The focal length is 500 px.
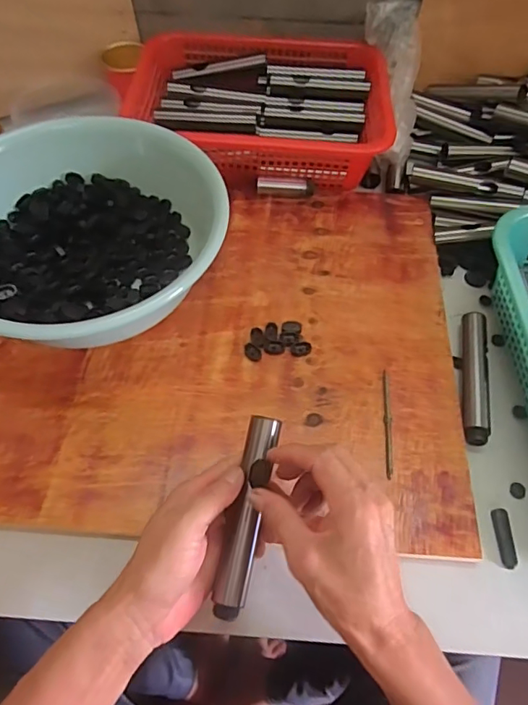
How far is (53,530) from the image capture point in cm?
43.5

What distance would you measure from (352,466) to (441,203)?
0.44 m

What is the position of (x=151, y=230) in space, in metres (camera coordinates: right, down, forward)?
(-0.135, -0.147, 0.604)

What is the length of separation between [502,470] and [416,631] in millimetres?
214

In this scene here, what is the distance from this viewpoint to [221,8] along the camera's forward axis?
70.6 cm

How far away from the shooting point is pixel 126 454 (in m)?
0.47

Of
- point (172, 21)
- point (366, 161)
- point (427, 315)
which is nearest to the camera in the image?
point (427, 315)

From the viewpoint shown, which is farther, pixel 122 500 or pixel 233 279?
pixel 233 279

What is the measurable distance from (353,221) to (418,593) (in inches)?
16.87

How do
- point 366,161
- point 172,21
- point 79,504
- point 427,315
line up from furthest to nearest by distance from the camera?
1. point 172,21
2. point 366,161
3. point 427,315
4. point 79,504

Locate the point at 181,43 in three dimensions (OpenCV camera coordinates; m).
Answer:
(-0.117, -0.439, 0.713)

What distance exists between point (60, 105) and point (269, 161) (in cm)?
33.3

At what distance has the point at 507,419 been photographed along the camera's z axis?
1.698 feet

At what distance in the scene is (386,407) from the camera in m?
0.50

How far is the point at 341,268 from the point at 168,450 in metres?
0.29

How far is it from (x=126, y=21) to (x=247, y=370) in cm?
54.1

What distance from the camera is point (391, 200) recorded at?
66.4 cm

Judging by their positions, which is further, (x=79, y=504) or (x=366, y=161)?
(x=366, y=161)

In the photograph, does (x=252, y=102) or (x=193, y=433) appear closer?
(x=193, y=433)

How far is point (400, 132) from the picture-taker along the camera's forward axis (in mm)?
629

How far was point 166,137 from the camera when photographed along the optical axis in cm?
55.2

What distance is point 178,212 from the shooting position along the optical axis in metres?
0.61

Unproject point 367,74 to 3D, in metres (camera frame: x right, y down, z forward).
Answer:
(0.144, -0.385, 0.695)
